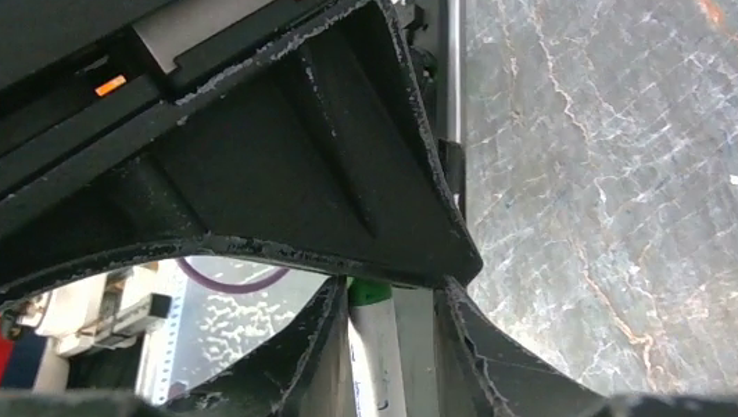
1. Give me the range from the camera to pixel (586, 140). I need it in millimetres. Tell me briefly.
Pixel (586, 140) sits 320 mm from the camera.
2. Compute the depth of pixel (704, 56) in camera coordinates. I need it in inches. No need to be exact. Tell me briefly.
The estimated depth of pixel (704, 56) from the camera is 11 in.
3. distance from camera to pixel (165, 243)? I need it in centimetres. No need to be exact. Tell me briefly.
Pixel (165, 243) is at a depth of 11 cm.
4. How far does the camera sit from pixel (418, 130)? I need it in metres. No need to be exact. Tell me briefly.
The estimated depth of pixel (418, 130) from the camera is 0.14 m.
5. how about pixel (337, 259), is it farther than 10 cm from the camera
Yes.
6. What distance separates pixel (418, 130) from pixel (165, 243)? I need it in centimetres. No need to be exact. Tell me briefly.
Going straight from pixel (418, 130) to pixel (165, 243) covers 6 cm.
